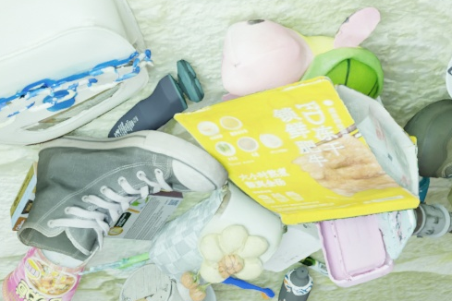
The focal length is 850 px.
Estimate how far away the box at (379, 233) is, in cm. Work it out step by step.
Endpoints: (373, 98), (349, 286)
Actual size ≈ 21.9 cm
Apparent size = sqrt((373 - 349)^2 + (286 - 98)^2) = 190 px
Depth = focal length * actual size / apparent size = 850 * 21.9 / 190 = 98.0 cm
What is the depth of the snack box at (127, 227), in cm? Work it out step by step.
Endpoints: (16, 196), (165, 223)
Actual size ≈ 18.5 cm
Apparent size = sqrt((165 - 16)^2 + (223 - 196)^2) = 151 px
Depth = focal length * actual size / apparent size = 850 * 18.5 / 151 = 104.1 cm
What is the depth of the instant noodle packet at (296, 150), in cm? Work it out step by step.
Endpoints: (176, 116), (418, 202)
Actual size ≈ 25.2 cm
Apparent size = sqrt((418 - 176)^2 + (202 - 116)^2) = 257 px
Depth = focal length * actual size / apparent size = 850 * 25.2 / 257 = 83.3 cm
